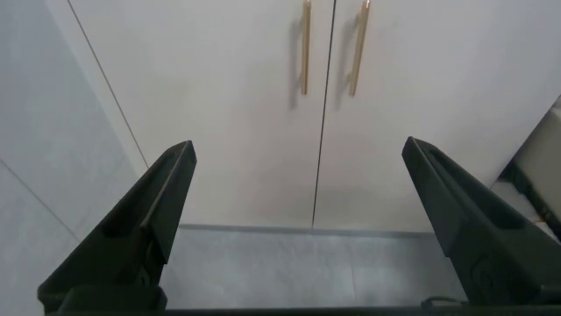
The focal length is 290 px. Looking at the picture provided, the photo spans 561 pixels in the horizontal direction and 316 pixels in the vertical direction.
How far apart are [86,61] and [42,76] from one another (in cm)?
8.4

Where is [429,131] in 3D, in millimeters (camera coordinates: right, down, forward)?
(292, -59, 559)

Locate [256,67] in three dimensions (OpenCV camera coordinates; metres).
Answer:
(-0.039, -0.159, 0.484)

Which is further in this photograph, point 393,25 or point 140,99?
point 140,99

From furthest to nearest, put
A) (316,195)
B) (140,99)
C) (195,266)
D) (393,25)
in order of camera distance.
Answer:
1. (195,266)
2. (316,195)
3. (140,99)
4. (393,25)

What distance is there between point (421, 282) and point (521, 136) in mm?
498

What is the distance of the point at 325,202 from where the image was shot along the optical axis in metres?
0.740

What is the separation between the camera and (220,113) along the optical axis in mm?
559

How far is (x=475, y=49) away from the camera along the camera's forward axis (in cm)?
44.3

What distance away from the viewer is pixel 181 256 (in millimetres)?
923

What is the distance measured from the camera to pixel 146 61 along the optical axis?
0.491 meters

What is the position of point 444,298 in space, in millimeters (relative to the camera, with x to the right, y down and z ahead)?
(464, 383, 798)

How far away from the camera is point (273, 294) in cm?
83.4

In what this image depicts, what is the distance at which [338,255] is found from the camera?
906 millimetres

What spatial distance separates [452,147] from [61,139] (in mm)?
726

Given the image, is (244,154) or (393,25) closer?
(393,25)

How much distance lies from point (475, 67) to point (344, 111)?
220 millimetres

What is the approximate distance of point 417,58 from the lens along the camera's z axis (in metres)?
0.457

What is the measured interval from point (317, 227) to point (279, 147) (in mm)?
329

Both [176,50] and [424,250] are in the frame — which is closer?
[176,50]

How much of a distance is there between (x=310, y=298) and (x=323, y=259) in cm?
12.6

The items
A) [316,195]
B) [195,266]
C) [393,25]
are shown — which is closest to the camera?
[393,25]

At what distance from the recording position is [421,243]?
36.23 inches
